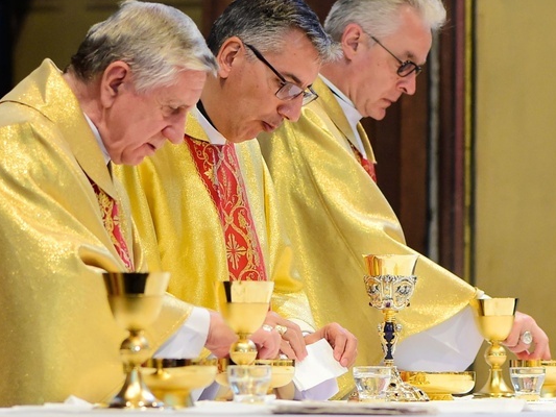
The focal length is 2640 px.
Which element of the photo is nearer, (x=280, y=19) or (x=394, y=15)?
(x=280, y=19)

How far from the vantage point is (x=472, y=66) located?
11102 millimetres

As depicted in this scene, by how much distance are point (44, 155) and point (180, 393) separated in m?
1.25

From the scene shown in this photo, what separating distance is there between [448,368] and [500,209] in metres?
3.64

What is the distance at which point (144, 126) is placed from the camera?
5701 millimetres

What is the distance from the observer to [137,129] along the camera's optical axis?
5701 millimetres

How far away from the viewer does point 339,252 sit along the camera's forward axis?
7644 millimetres

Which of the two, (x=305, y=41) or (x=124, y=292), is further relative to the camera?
(x=305, y=41)

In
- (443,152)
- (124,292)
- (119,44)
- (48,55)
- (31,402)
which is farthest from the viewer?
(48,55)

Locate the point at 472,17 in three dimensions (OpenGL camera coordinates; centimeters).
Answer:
(82, 80, -1109)

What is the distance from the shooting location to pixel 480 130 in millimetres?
11038

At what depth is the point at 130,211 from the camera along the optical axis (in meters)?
6.36

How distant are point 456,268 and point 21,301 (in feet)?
20.4

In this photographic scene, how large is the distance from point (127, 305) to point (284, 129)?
394cm

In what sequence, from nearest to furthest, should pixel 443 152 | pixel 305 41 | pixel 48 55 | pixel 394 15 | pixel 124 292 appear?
pixel 124 292, pixel 305 41, pixel 394 15, pixel 443 152, pixel 48 55

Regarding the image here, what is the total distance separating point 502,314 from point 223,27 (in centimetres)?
163

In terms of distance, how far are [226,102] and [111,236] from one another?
120cm

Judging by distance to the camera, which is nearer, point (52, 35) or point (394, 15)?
point (394, 15)

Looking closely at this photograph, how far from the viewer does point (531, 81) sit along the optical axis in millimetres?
10936

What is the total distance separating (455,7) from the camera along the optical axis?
11.1 metres

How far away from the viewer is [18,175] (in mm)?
5118

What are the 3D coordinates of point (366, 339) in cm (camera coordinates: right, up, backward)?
(25, -37, -751)

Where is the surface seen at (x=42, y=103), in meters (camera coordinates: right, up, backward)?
(-0.49, 0.22, -5.53)
